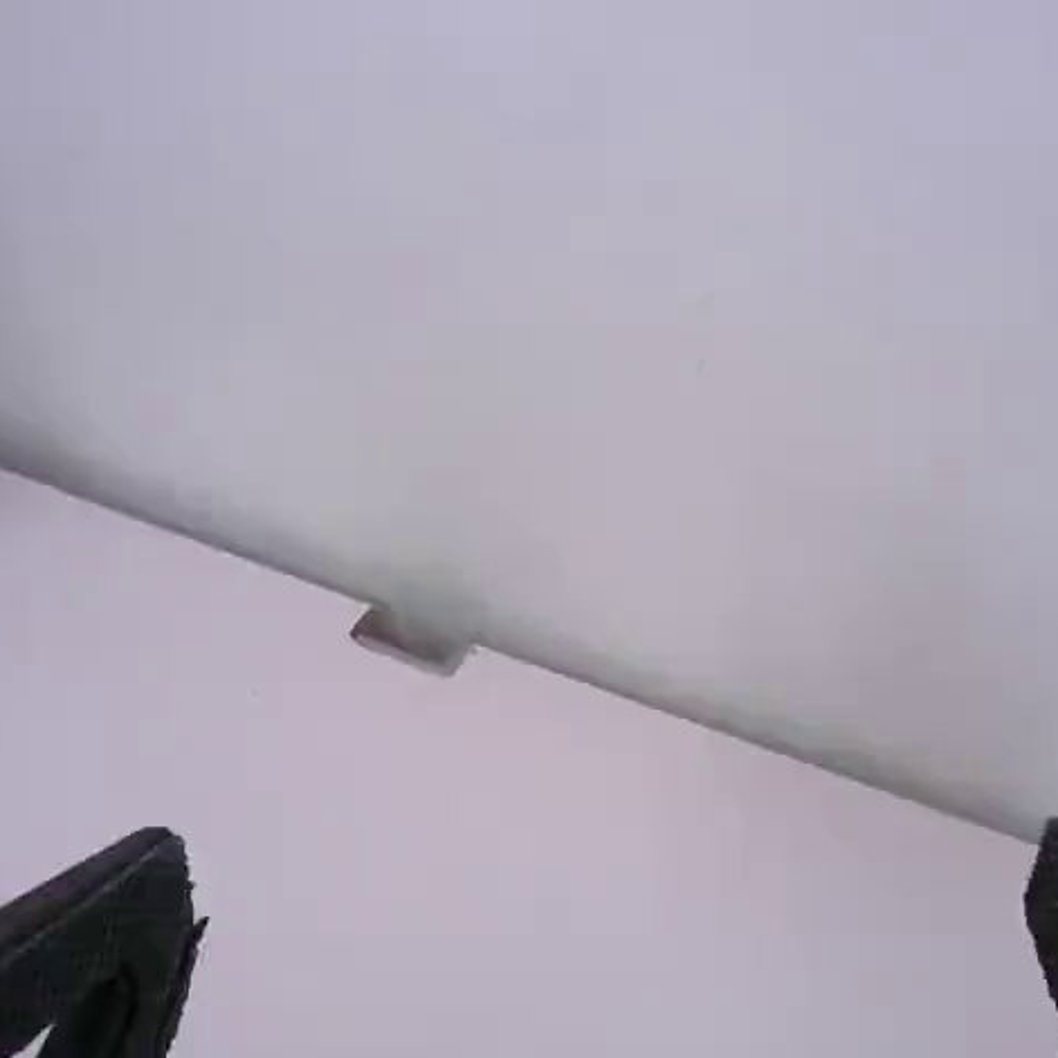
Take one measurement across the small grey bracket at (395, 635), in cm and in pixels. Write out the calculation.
Actual size ≈ 6.7 cm
Opposite edges: (358, 620), (461, 664)
Apparent size = √((461 − 358)² + (664 − 620)²) = 112 px
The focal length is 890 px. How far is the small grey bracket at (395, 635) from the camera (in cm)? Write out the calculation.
Depth = focal length × actual size ÷ apparent size = 890 × 6.7 ÷ 112 = 53.2 cm
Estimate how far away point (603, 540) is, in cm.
47.2
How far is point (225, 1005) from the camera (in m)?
0.341
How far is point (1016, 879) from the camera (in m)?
0.454
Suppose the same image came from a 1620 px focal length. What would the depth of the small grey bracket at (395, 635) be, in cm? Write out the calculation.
Depth = focal length × actual size ÷ apparent size = 1620 × 6.7 ÷ 112 = 96.9 cm
